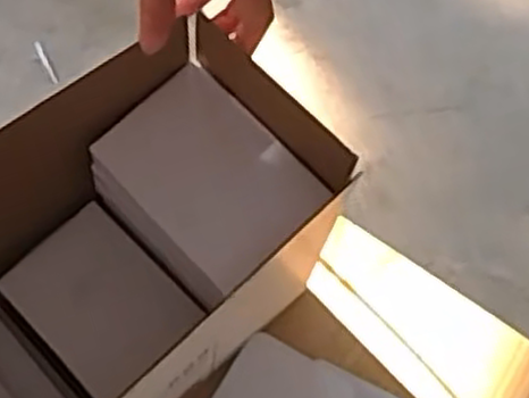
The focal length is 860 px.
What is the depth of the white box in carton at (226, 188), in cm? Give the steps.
Edge pixels: (133, 109), (273, 255)
Physical size ≈ 12.6 cm
Apparent size = √((273 - 133)² + (255 - 109)²) = 202 px
Distance from the camera = focal length · physical size / apparent size = 860 · 12.6 / 202 = 53.6 cm
